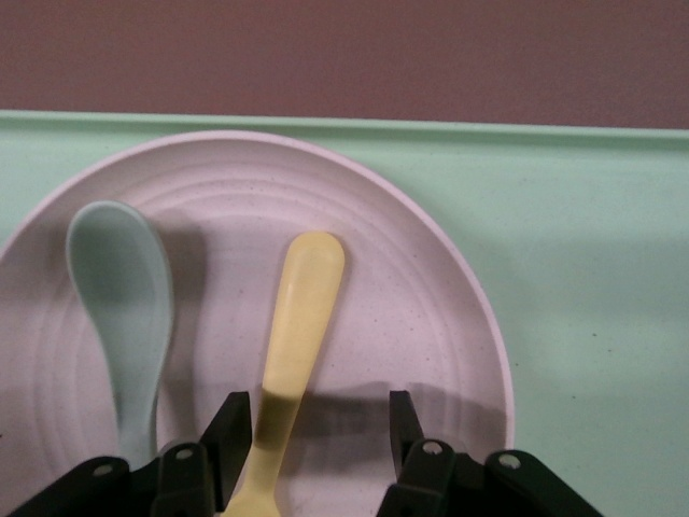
The image puts the pink plate at (x=409, y=280) at a depth of 6.4 in.
The z-distance from the camera to the grey-green spoon at (x=124, y=312) is 6.1 in.
Measured from the camera, the spot at (x=360, y=46) is 6.5 in away.
The spot at (x=620, y=67) is at a depth of 6.3 in.
The grey-green spoon at (x=124, y=312) lies at a distance from the pink plate at (x=409, y=280) of about 4.3 in.
The spot at (x=359, y=151) lies at roughly 6.5 in from the camera.
Relative to the camera, the spot at (x=338, y=340) sits at a depth of 6.5 in.
